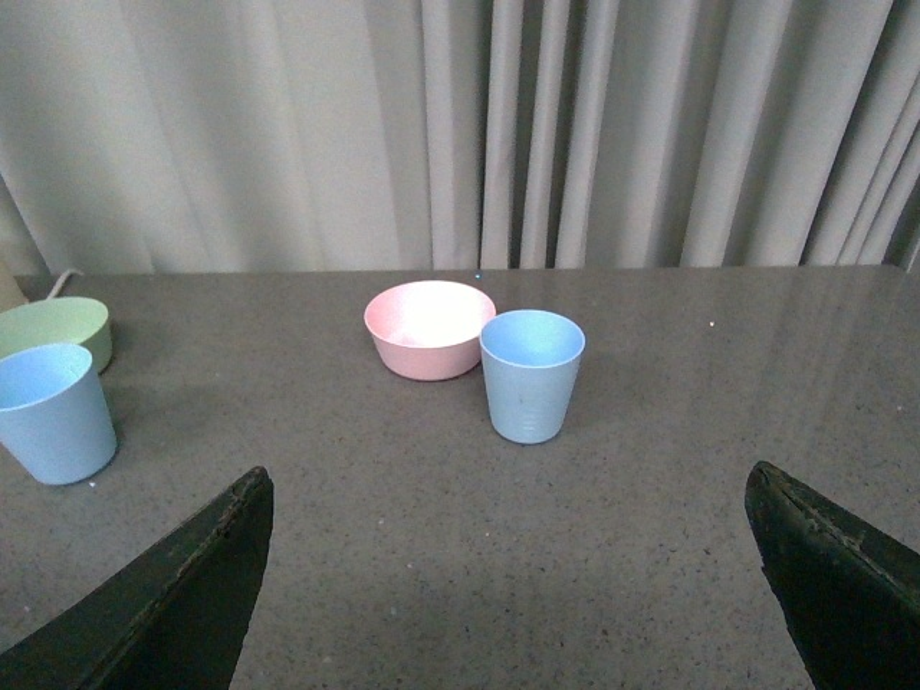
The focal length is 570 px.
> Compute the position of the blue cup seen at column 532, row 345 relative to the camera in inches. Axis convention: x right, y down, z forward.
(2.3, -0.2, 18.1)
